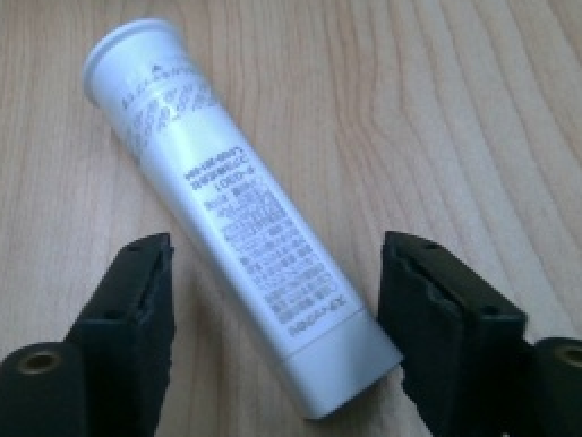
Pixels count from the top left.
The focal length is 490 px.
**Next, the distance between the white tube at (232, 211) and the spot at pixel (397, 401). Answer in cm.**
5.3 centimetres

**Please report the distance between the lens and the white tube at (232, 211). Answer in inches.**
3.7 inches

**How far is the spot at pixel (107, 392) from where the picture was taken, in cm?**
6.4 centimetres

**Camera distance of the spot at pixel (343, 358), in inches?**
3.5 inches

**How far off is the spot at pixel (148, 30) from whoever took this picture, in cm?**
10.5 centimetres

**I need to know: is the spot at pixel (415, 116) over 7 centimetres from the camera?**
yes

